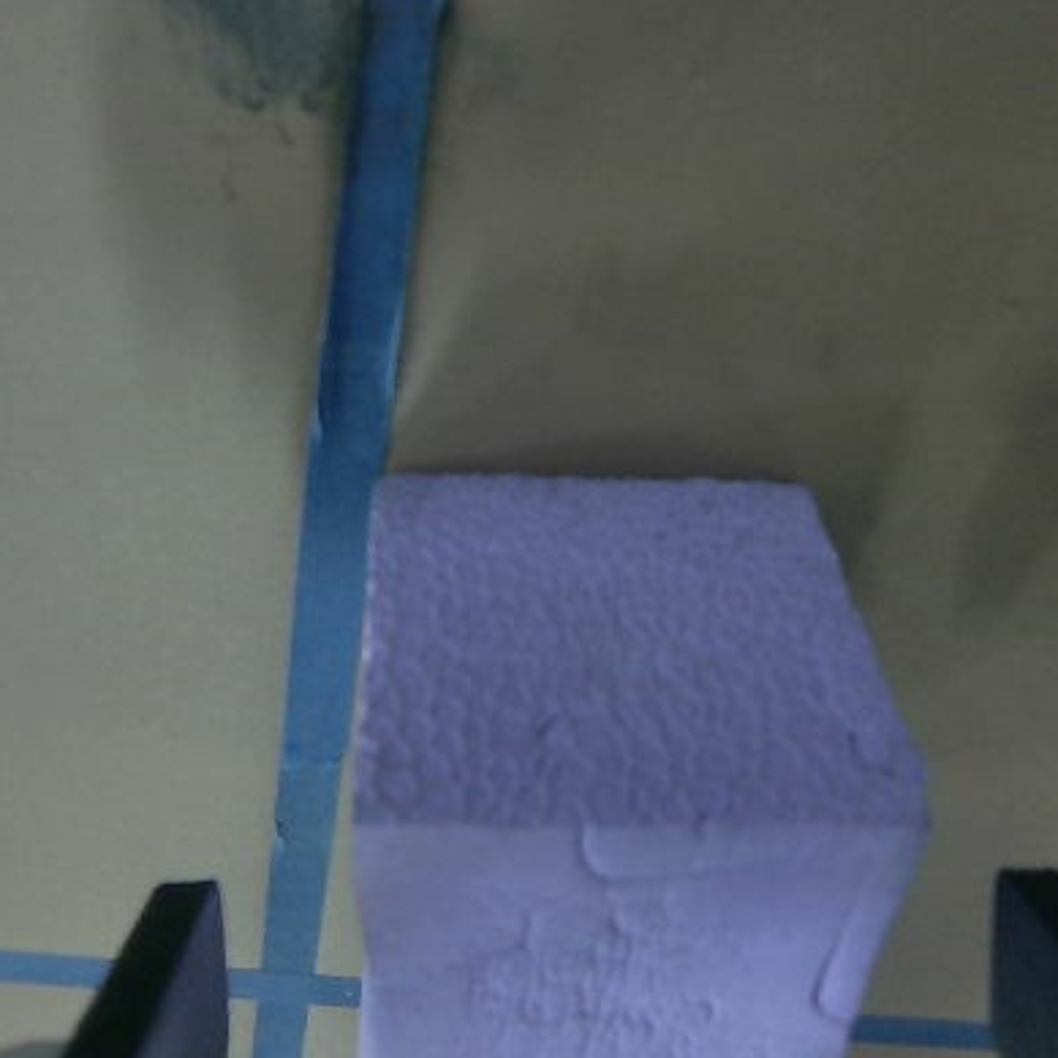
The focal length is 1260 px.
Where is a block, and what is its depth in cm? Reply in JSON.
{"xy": [640, 790], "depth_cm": 12.3}
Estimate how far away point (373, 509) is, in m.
0.162
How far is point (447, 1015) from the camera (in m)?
0.136
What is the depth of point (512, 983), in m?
0.133
